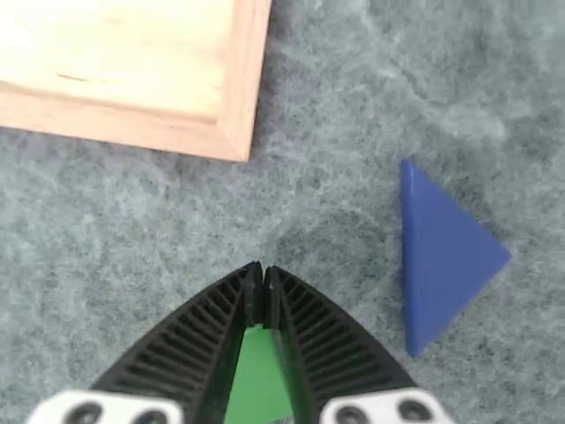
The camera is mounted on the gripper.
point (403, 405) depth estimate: 2.9 in
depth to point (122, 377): 3.2 in
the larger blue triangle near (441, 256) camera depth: 5.2 in
